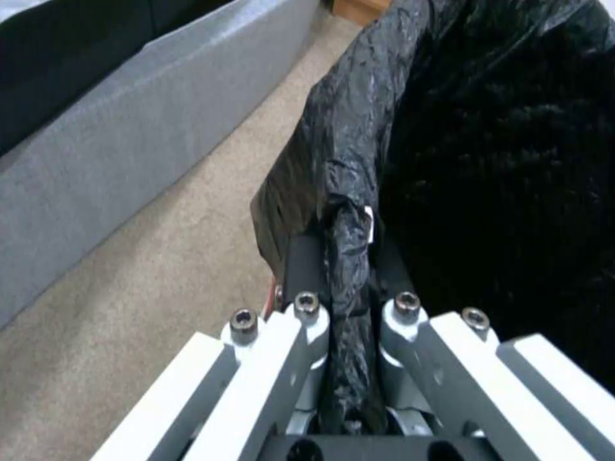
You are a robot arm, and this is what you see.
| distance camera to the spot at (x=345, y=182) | 10 cm |
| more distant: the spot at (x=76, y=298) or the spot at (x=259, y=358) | The spot at (x=76, y=298) |
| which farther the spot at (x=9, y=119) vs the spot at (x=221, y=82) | The spot at (x=221, y=82) |
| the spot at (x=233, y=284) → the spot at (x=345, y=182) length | 41 cm |
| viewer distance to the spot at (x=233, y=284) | 49 cm |
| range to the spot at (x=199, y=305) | 46 cm |
